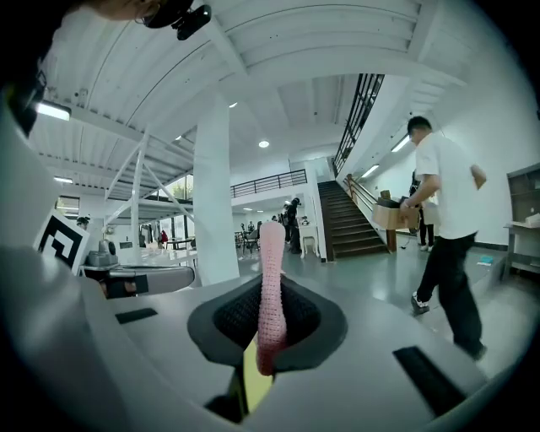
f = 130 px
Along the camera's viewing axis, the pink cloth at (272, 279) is 9.1 centimetres out.
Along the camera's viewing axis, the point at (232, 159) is 688.9 centimetres out.
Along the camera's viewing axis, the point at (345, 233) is 279.3 centimetres out.
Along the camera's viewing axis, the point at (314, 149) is 582.5 centimetres out.
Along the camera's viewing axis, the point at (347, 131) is 357.4 centimetres out.
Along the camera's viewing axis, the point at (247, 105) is 377.4 centimetres out.
